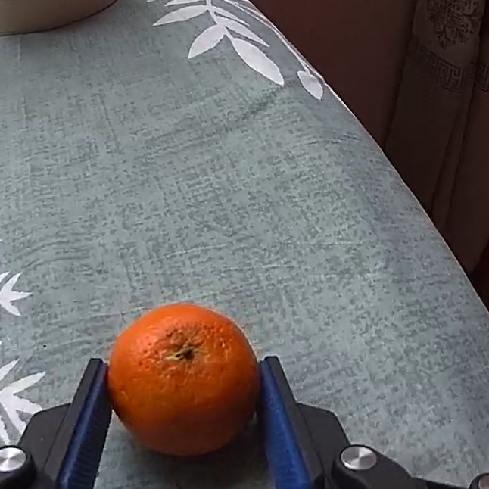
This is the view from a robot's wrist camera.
Edge to edge, how wide is the orange at 182,390?
Approximately 0.036m.

